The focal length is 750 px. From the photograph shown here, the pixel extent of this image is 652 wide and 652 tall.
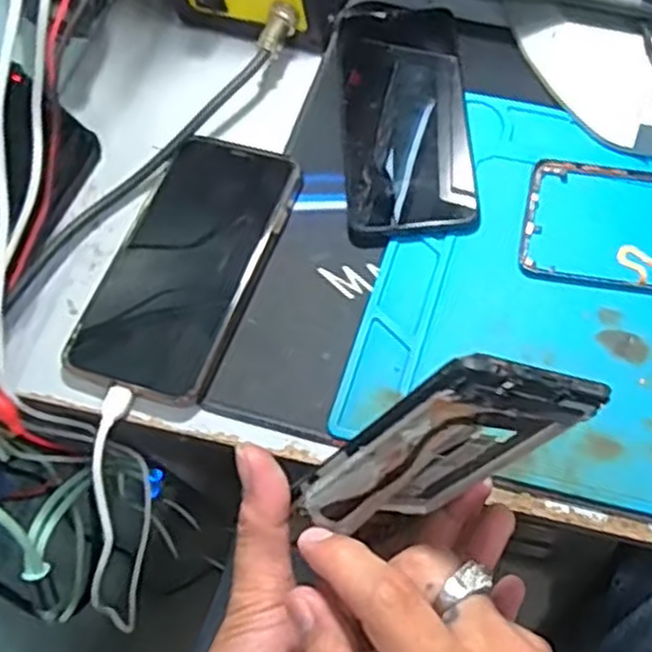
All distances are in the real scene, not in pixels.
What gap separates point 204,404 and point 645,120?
294mm

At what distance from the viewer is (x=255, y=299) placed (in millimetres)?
431

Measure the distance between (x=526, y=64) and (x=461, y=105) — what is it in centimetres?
5.6

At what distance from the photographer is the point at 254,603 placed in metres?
0.285

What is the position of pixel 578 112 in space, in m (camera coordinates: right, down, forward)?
(0.155, -0.129, 0.444)

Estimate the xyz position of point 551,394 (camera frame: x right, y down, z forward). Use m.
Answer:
(0.077, 0.023, 0.243)

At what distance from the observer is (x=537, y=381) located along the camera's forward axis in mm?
237

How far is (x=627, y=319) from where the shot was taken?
15.16 inches

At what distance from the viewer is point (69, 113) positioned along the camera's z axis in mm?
493

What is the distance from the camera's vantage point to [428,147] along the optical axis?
439 millimetres

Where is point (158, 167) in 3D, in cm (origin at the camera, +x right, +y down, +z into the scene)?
(-9.2, -9.1, 47.2)

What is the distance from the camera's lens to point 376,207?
1.429 feet

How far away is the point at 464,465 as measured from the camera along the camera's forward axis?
299 millimetres

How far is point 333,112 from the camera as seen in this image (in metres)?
0.485
